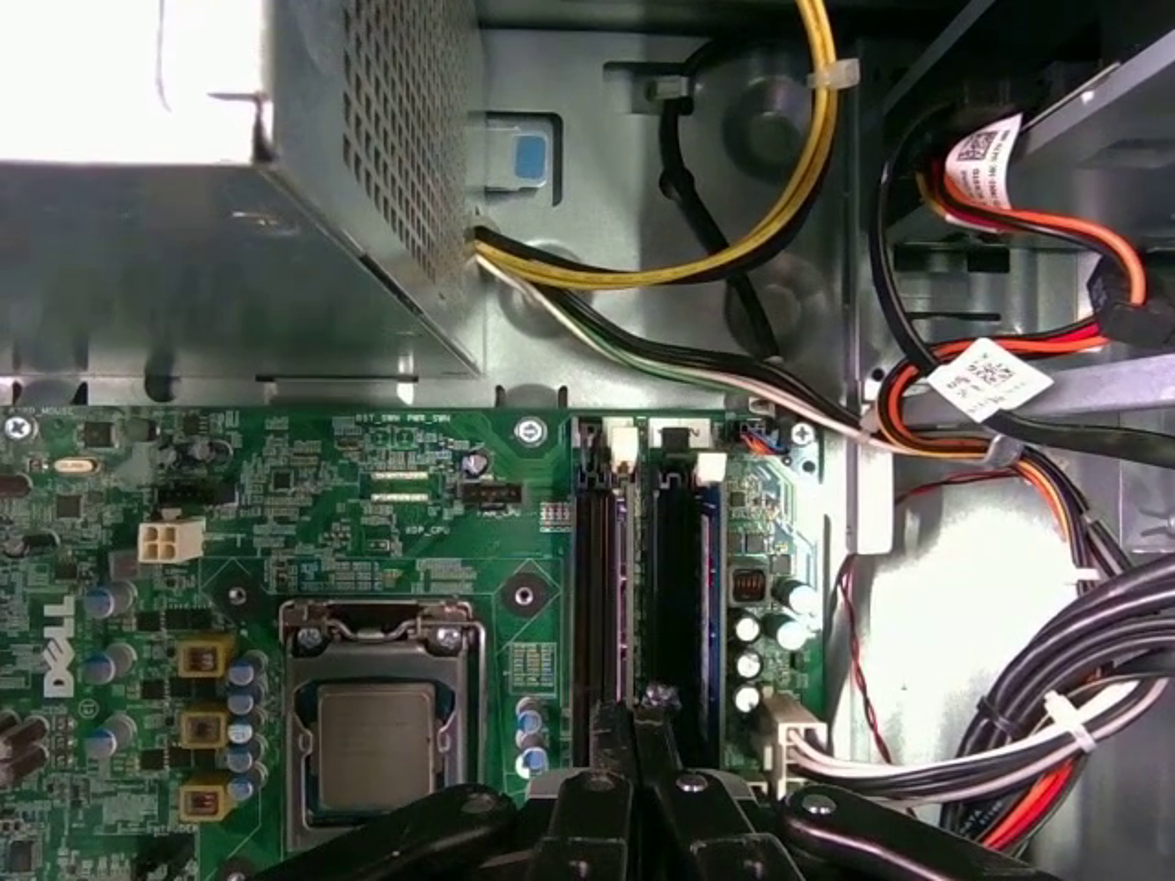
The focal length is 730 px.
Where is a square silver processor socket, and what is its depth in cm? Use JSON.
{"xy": [377, 725], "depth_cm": 18.5}
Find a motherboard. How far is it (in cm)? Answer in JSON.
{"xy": [287, 623], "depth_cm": 18.7}
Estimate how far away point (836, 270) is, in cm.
20.6
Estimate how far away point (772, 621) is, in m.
0.189
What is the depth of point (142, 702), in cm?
18.8
